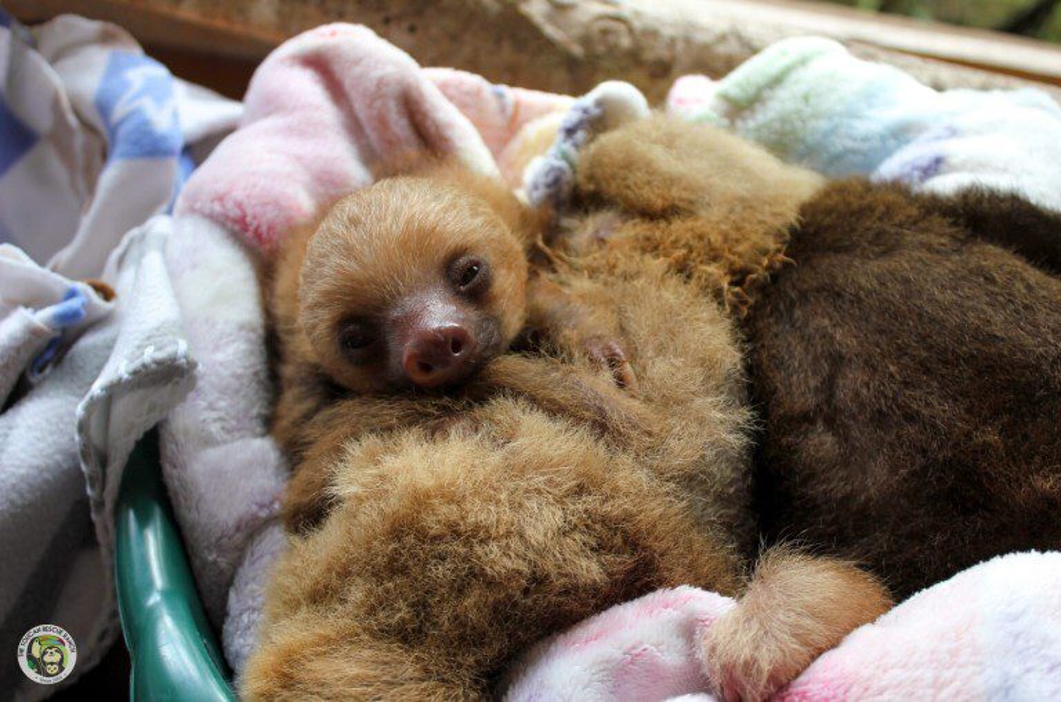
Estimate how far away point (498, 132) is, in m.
0.502
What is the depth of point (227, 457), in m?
0.438
